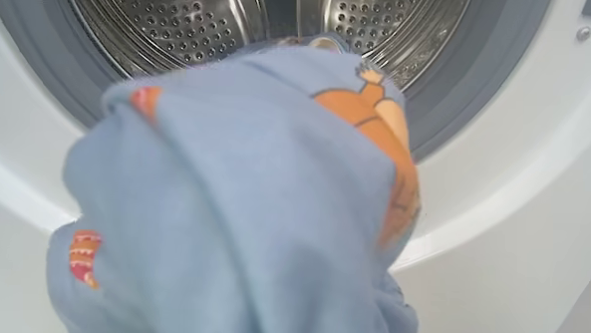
### Is the spot at (58, 132) more distant from the camera than 0.6 m? Reply YES or NO.
NO

### What depth does the camera see the spot at (20, 296) at?
About 0.383 m

### Does the spot at (189, 20) appear deeper in the image than the spot at (22, 316)? Reply YES or NO.
YES

### If I'm looking through this camera, how far away is the spot at (465, 40)?
About 0.340 m

### What's the distance from my viewpoint to the spot at (551, 287)?
About 0.420 m

### Looking at this photo, what's the depth of the spot at (496, 225)?
About 0.376 m

